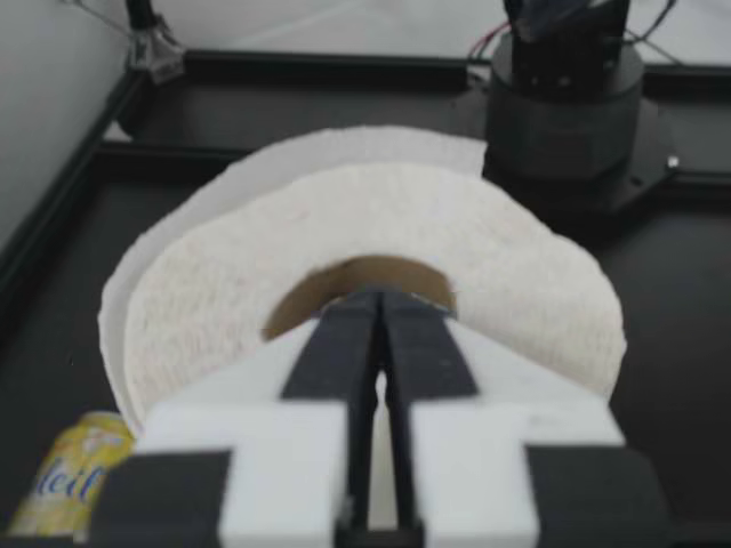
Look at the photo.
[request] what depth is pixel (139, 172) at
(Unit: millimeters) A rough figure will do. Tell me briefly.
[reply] Roughly 590 mm.
